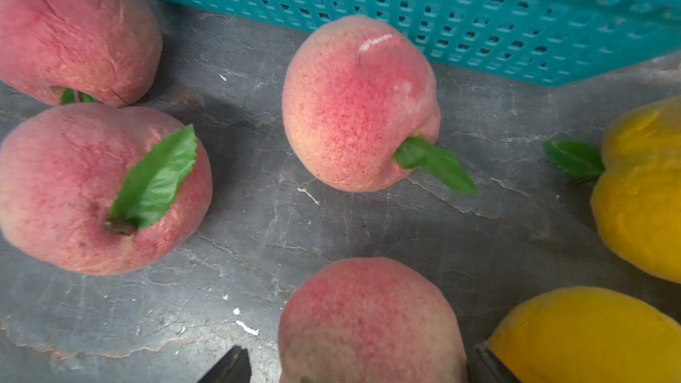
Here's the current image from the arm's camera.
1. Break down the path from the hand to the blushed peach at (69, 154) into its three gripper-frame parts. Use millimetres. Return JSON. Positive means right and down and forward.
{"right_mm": -105, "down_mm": -48, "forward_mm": 29}
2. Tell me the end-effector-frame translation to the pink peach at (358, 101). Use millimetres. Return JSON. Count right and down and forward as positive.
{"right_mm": -2, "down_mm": -63, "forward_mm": 39}
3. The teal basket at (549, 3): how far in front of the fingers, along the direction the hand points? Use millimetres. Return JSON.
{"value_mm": 52}
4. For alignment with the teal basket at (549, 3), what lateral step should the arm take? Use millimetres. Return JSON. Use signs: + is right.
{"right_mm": 66}
